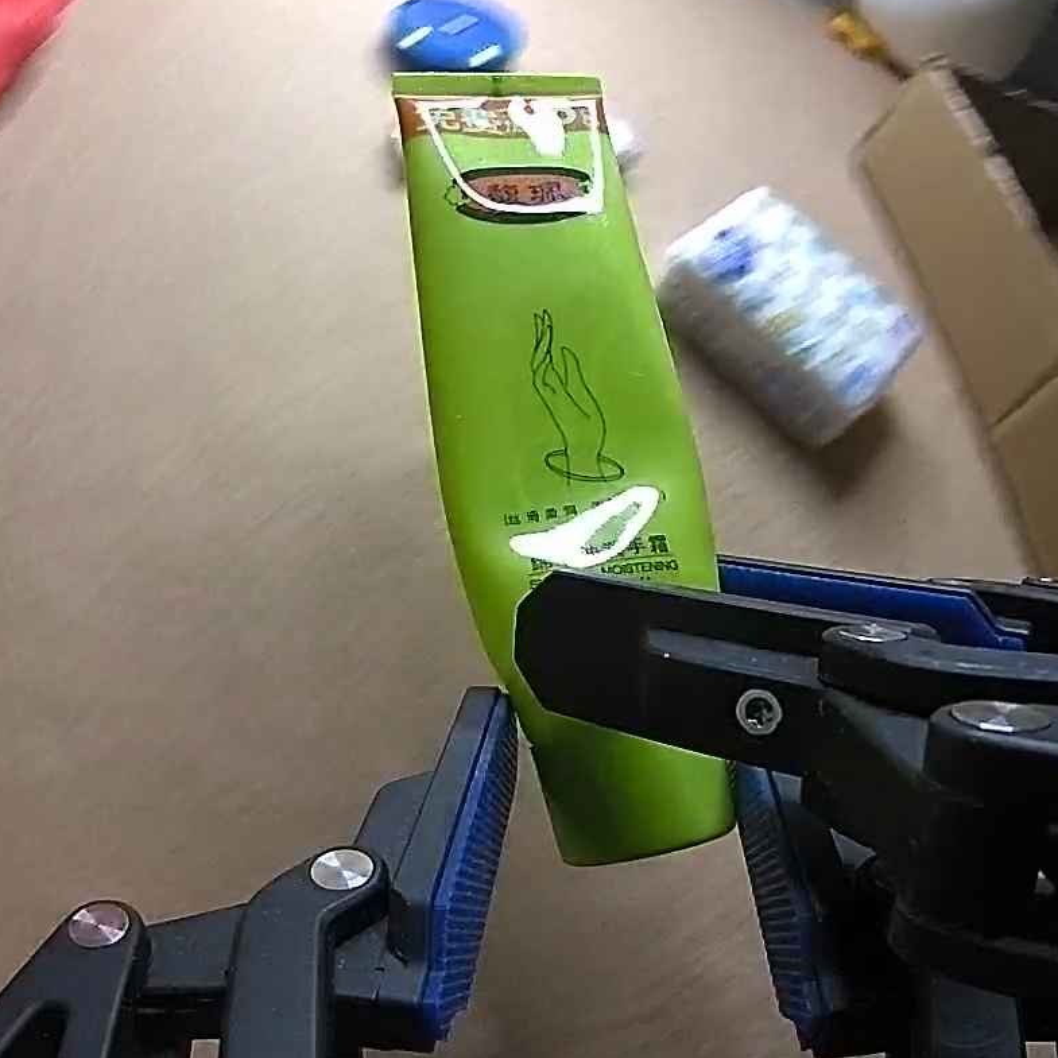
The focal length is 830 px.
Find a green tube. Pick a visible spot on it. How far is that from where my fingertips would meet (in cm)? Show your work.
Where the fingertips would meet: at (619, 708), depth ≈ 13.1 cm
Green tube: at (561, 429), depth ≈ 13.1 cm
Ahead = object depth − fingertip depth = 13.1 − 13.1 = 0.0 cm
Right of the fingertips ≈ -0.9 cm
Down from the fingertips ≈ -4.5 cm
Distance = √(ahead² + right² + down²) = √(0.0² + (-0.9)² + (-4.5)²) = 4.6 cm
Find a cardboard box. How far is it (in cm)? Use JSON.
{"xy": [1039, 245], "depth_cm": 26.0}
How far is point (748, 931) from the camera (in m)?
0.18
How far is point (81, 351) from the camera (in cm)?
17.8
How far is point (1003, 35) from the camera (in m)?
0.39
